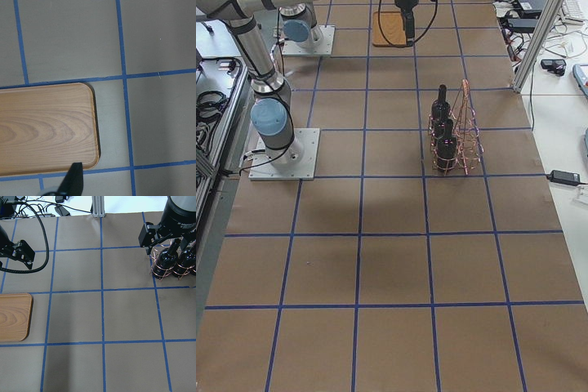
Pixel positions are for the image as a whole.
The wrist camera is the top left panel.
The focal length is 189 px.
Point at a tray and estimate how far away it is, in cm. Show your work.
Pixel: (42, 127)
Edges: (40, 86), (46, 171)
Apparent span = √((46 − 40)² + (171 − 86)²) = 85 px
Real span ≈ 22.5 cm
Distance from the camera = focal length × real span ÷ apparent span = 189 × 22.5 ÷ 85 = 50.0 cm
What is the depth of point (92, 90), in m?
0.476
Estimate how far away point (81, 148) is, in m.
0.490
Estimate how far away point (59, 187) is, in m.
0.114
